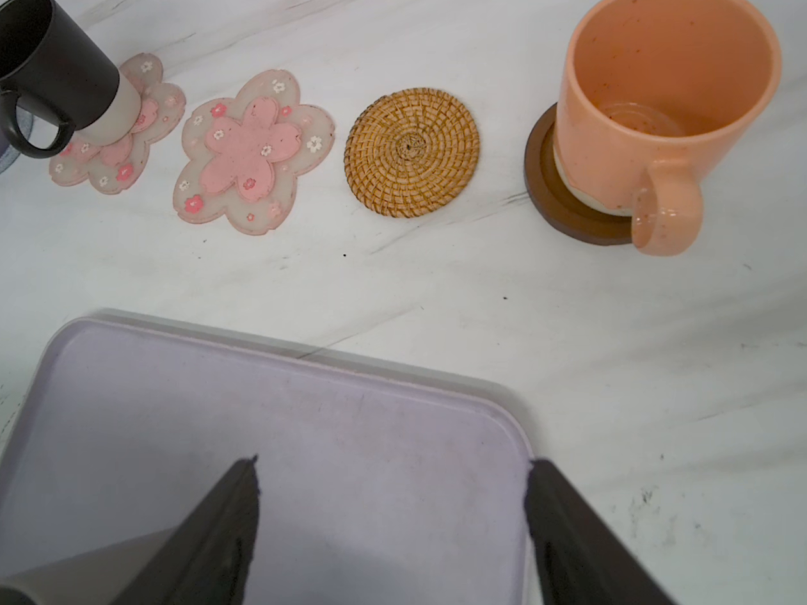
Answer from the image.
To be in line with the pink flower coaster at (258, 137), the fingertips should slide 12.1 cm left.
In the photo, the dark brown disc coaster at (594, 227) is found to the right of the gripper.
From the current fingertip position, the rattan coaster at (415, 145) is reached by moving 1.7 cm right, 0.5 cm up and 27.2 cm forward.
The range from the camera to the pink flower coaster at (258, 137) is 38.1 cm.
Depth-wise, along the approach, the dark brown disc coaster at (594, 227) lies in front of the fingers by 19.1 cm.
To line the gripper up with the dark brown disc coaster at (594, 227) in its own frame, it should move 12.9 cm right and 2.4 cm down.
